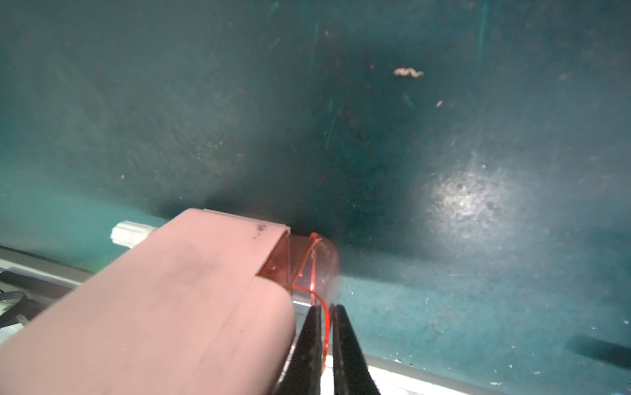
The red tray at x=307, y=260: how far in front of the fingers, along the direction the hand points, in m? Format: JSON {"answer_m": 0.014}
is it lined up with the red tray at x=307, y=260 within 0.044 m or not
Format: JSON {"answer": true}
